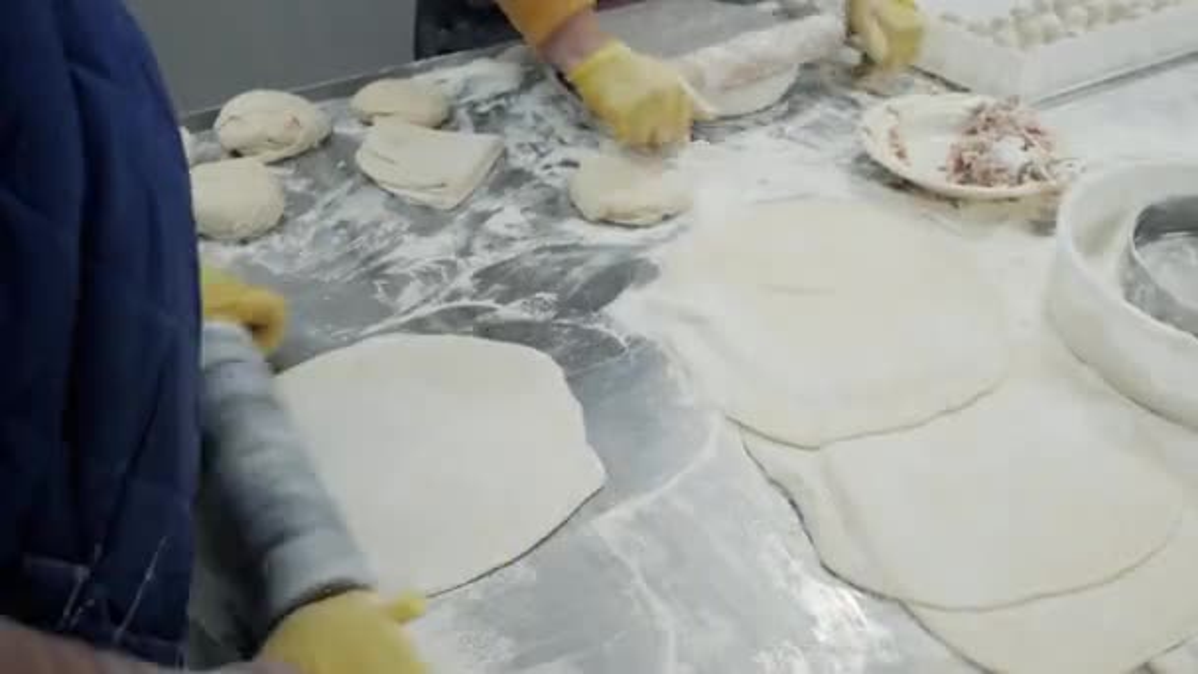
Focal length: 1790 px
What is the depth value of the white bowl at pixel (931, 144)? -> 2.05 metres
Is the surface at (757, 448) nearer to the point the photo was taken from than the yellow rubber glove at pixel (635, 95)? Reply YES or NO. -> YES
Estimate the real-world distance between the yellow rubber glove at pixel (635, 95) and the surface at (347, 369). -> 0.51 metres
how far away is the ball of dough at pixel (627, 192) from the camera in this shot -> 1.90 metres
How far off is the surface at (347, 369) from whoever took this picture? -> 1.67 metres
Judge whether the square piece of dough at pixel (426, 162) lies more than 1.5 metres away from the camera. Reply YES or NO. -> YES
